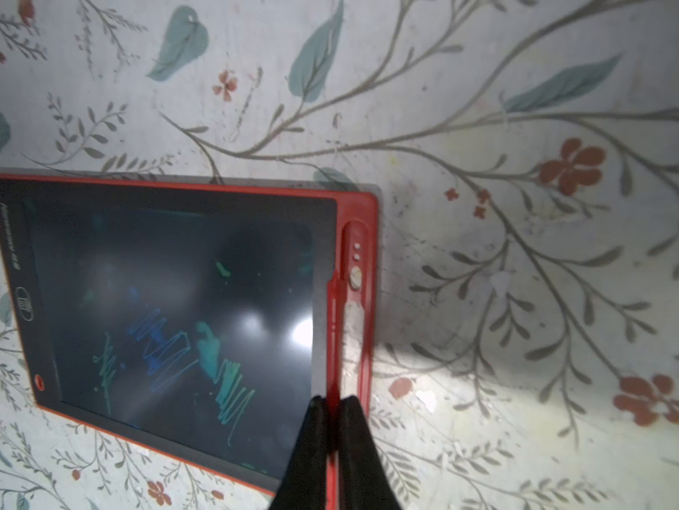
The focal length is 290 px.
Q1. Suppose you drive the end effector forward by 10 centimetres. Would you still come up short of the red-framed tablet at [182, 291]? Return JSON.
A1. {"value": false}

